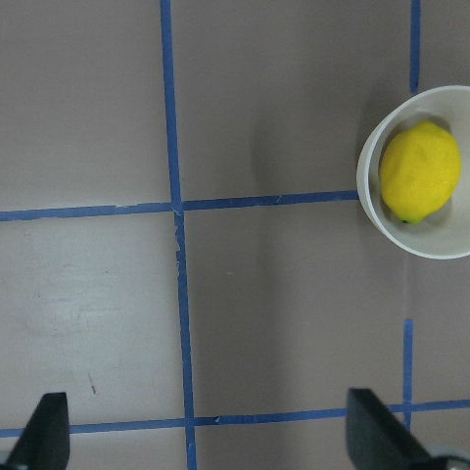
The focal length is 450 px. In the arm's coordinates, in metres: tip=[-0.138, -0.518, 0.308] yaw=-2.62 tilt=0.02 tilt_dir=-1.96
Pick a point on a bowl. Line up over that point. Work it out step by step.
Bowl: at (447, 234)
Going straight down, the gripper lands at: (178, 261)
Offset right in the image ~ 0.261 m
Offset up in the image ~ 0.027 m
Image right, in the arm's axes = (cos(yaw), sin(yaw)) = (cos(-2.62), sin(-2.62)) = (-0.867, -0.498)
Image up, in the arm's axes = (-sin(yaw), cos(yaw)) = (0.498, -0.867)
Move = offset right * image right + offset up * image up = 0.261 * (-0.867, -0.498) + 0.027 * (0.498, -0.867) = (-0.213, -0.153) m
Goal = tip + move = (-0.138, -0.518) + (-0.213, -0.153) = (-0.351, -0.671) m
Distance to move = sqrt((-0.213)**2 + (-0.153)**2) = 0.262 m
Already lined up (within 0.02 m)? 0.262 >= 0.02, so no
